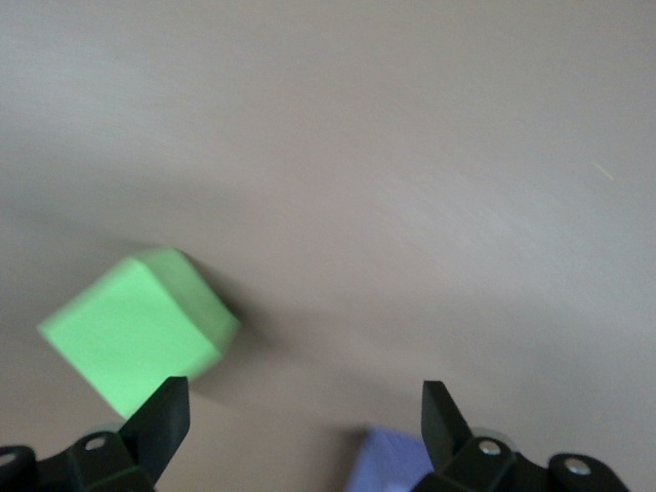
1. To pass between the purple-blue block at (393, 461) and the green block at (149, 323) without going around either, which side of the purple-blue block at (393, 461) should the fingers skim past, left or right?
Left.
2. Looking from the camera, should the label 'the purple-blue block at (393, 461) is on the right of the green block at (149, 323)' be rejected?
No.
